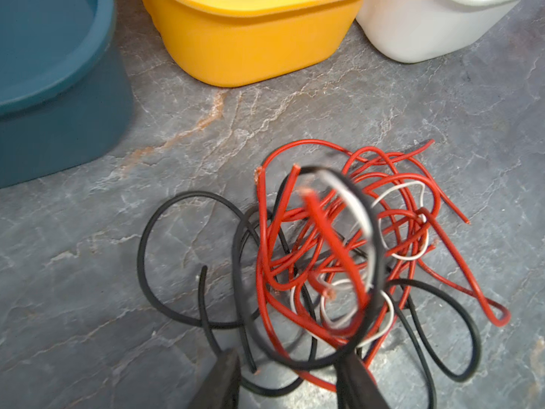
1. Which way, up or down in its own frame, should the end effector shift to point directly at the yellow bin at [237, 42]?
Up.
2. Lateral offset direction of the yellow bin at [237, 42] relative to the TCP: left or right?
Left.
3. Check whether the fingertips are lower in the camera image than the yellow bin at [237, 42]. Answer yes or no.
Yes.
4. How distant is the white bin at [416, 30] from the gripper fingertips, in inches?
~9.3 inches.
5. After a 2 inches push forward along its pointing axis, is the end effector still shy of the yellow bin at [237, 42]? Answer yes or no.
Yes.
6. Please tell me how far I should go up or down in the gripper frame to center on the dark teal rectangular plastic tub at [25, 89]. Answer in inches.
Up by 3.4 inches.
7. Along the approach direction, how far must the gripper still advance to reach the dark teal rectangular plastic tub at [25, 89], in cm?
~3.7 centimetres.
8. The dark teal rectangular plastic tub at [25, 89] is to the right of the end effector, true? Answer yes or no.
No.
